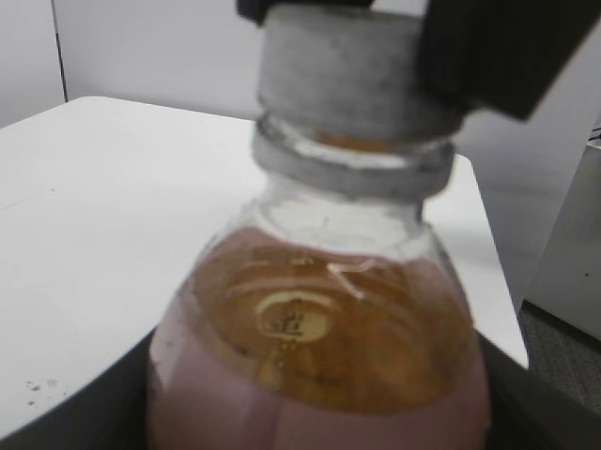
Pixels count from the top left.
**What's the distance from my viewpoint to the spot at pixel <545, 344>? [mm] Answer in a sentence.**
The camera sees the spot at pixel <545, 344> at a depth of 1116 millimeters.

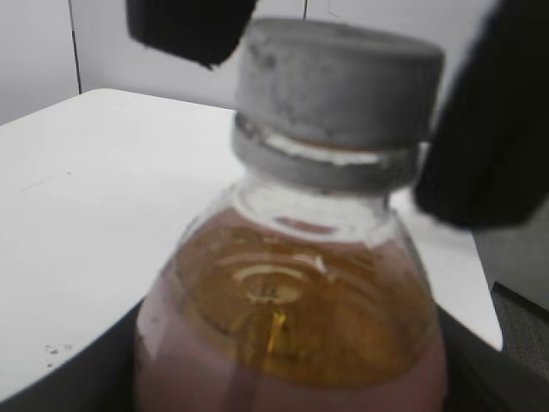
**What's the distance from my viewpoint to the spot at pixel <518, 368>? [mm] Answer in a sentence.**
The camera sees the spot at pixel <518, 368> at a depth of 73 millimeters.

